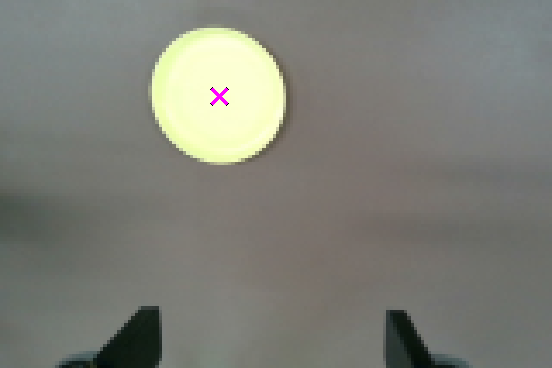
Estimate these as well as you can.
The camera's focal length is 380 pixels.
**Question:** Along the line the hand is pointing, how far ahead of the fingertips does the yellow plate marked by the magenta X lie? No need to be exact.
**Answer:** Approx. 16 inches.

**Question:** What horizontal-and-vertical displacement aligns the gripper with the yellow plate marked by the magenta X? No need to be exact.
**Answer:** Left: 4 inches, up: 5 inches.

